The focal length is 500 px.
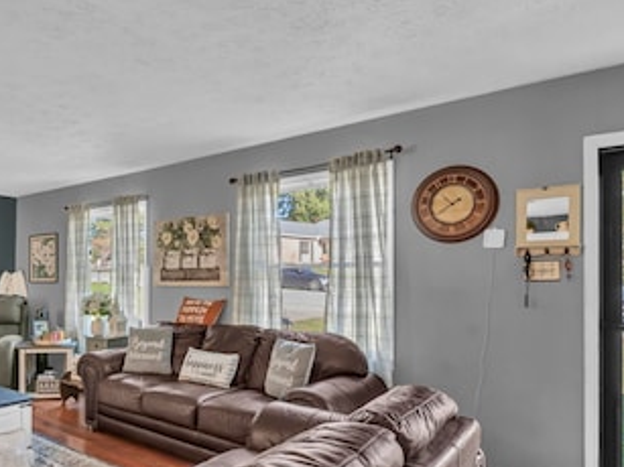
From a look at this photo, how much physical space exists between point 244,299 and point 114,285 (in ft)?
5.56

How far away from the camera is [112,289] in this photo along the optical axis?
5.02 m

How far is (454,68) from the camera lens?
124 inches

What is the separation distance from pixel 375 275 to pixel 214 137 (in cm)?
168

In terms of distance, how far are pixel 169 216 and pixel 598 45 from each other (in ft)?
11.0

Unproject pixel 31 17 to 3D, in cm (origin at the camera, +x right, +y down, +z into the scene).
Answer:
(-125, -97, 212)

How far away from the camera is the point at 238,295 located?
425 centimetres

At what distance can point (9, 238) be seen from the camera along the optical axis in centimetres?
593

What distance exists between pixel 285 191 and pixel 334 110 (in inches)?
35.9

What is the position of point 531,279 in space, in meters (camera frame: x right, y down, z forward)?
(1.23, 0.30, 3.37)

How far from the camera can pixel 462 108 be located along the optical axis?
367cm

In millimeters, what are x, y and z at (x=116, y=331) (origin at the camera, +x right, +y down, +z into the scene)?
(-2003, 1002, 4722)

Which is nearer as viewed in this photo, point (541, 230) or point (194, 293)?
point (541, 230)

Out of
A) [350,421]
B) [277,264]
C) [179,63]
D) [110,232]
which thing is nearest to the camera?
[350,421]

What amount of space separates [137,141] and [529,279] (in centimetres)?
299

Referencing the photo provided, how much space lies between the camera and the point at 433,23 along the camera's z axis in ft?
8.57

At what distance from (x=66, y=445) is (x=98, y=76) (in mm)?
2544

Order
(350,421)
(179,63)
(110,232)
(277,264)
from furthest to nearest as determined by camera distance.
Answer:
(110,232)
(277,264)
(179,63)
(350,421)

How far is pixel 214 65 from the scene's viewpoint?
2816 millimetres

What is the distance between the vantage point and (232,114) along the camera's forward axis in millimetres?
3610

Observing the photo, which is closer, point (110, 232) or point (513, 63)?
point (513, 63)

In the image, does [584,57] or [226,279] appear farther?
[226,279]

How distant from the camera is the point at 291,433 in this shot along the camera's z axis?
2292 mm
